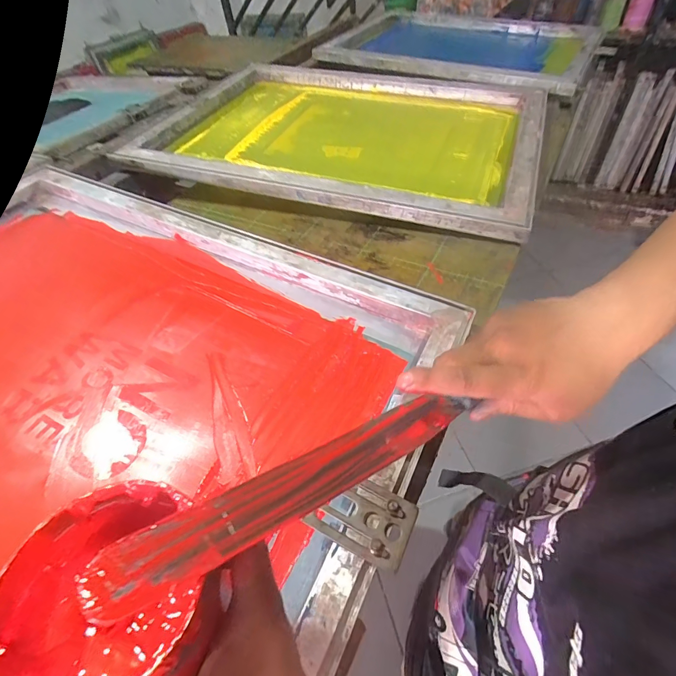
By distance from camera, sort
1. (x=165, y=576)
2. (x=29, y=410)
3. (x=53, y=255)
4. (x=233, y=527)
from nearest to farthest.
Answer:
(x=165, y=576) → (x=233, y=527) → (x=29, y=410) → (x=53, y=255)

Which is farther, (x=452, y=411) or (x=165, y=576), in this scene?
(x=452, y=411)

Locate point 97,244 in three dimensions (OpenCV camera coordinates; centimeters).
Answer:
(-33.7, -13.1, 53.2)

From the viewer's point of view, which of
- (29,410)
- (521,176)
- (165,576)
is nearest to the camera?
(165,576)

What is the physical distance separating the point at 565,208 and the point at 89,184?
7.720 feet

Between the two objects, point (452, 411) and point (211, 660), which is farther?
point (452, 411)

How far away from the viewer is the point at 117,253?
522 mm

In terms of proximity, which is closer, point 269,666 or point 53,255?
point 269,666

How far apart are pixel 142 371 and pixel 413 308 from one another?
0.30 metres

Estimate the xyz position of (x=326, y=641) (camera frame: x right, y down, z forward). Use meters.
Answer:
(-0.008, 0.197, 0.246)

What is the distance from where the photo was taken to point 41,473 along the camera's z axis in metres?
0.34

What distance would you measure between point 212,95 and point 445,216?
0.68m

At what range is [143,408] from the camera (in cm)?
37.8

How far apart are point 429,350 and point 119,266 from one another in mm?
420

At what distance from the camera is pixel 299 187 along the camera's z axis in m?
0.60

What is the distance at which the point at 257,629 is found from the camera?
0.17 m

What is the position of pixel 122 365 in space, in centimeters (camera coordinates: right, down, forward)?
(-23.3, 3.0, 40.9)

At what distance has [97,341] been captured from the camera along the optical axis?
1.415ft

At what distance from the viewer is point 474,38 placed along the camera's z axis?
131.6cm

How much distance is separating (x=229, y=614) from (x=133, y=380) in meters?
0.29

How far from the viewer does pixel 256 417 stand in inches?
14.60

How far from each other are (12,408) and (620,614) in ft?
1.64

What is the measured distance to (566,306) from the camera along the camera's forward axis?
23.5cm
